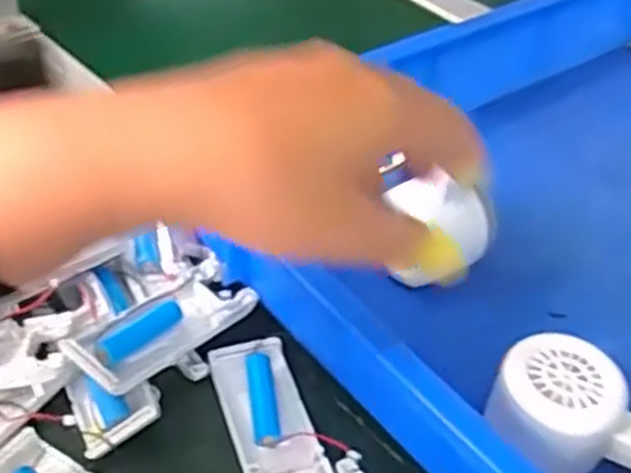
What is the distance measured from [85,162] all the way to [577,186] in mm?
425

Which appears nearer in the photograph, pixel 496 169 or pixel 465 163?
pixel 465 163

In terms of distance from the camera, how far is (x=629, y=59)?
720 mm

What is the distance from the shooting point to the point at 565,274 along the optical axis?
0.528m

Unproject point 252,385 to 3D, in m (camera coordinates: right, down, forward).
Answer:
(-0.033, 0.078, 0.443)

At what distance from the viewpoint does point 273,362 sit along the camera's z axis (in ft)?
1.496

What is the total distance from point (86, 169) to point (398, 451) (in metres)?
0.246

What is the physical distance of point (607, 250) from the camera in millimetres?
550

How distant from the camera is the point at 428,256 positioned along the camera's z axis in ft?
1.030

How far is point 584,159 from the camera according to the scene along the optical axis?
0.617 m

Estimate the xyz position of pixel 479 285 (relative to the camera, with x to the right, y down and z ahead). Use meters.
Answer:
(0.098, 0.029, 0.507)

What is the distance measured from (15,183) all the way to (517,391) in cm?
24.6

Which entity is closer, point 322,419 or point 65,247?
point 65,247

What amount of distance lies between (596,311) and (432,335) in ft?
0.356

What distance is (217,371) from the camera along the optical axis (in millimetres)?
449

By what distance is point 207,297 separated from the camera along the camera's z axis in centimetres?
46.5

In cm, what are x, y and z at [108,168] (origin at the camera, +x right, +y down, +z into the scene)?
(-6.1, -2.0, 25.2)

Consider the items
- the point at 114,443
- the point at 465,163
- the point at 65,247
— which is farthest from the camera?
the point at 114,443

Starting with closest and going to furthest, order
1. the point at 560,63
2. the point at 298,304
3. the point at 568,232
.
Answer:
the point at 298,304
the point at 568,232
the point at 560,63

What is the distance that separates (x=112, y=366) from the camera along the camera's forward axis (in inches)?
16.37

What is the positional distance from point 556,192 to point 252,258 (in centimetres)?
23.5

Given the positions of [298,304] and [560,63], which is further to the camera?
[560,63]

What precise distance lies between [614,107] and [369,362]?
1.125 ft
